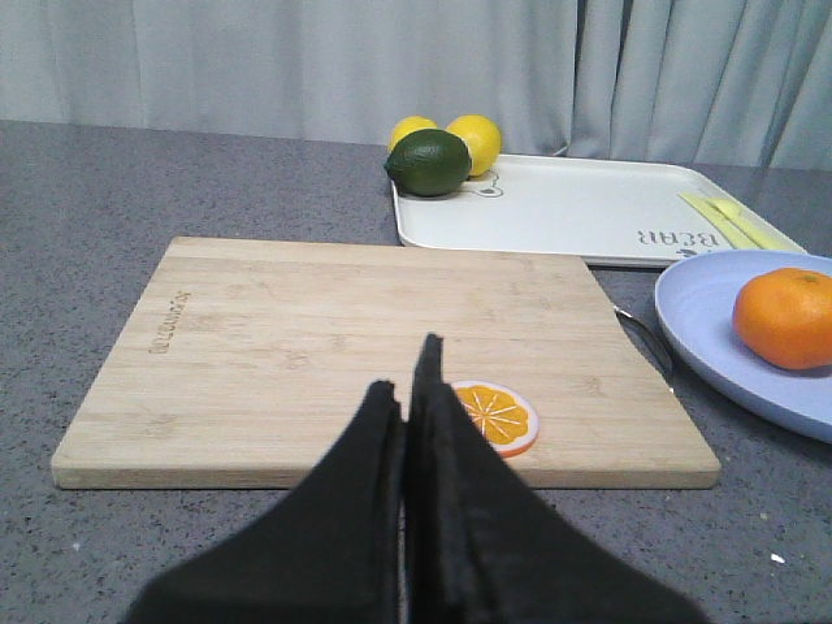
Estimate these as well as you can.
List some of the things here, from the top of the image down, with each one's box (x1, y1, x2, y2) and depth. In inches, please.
gray curtain: [0, 0, 832, 170], 32.0 in
yellow lemon: [446, 114, 502, 177], 27.3 in
yellow lemon: [387, 116, 438, 152], 27.9 in
white tray: [393, 155, 737, 266], 26.3 in
yellow-green plastic utensil: [680, 192, 759, 250], 24.7 in
yellow-green plastic utensil: [705, 198, 793, 251], 26.9 in
wooden cutting board: [52, 238, 719, 488], 14.5 in
blue plate: [654, 250, 832, 443], 19.5 in
orange fruit: [732, 266, 832, 370], 16.6 in
orange fruit: [452, 381, 540, 458], 13.3 in

